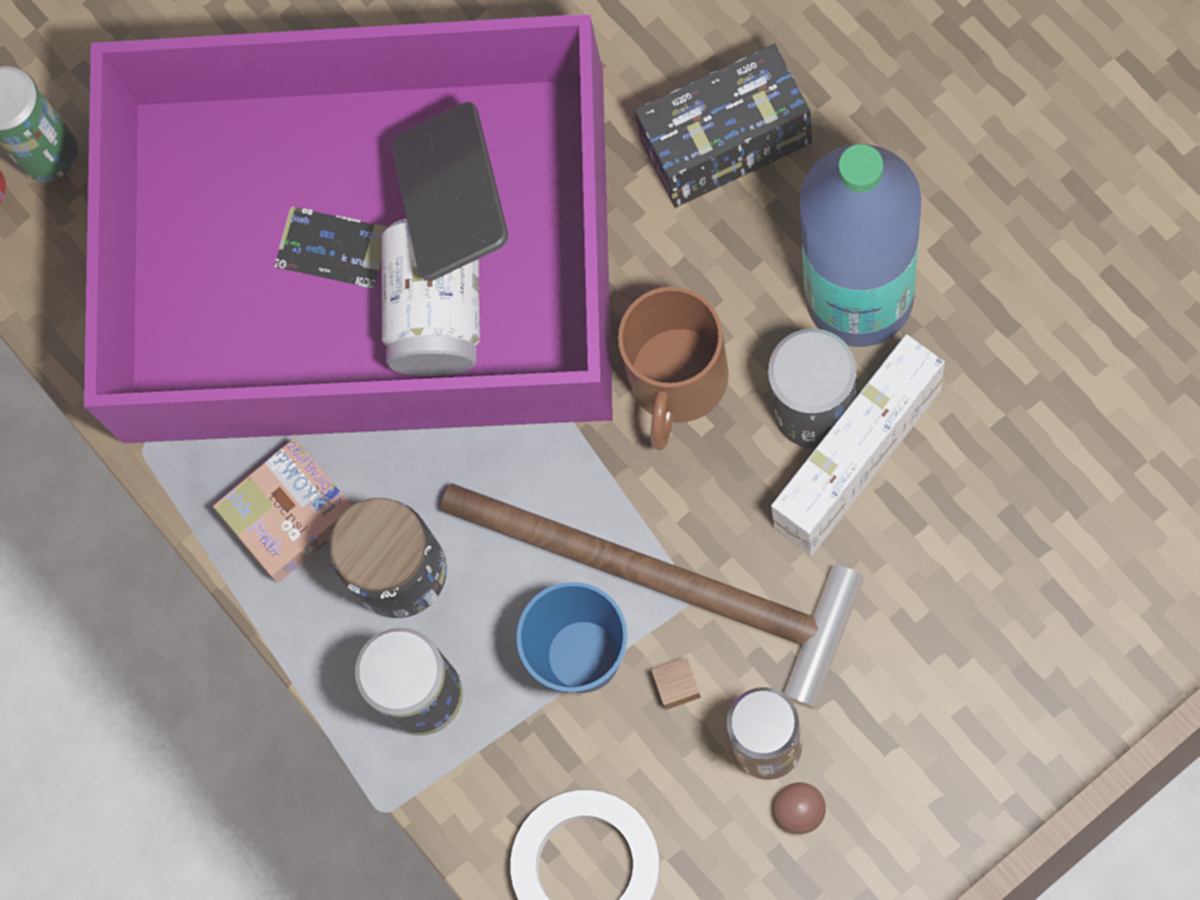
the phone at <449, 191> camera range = 7.2 ft.
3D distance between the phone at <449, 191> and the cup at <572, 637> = 1.2 ft.
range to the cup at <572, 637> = 7.2 ft.
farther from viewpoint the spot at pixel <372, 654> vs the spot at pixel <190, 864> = The spot at pixel <190, 864>.
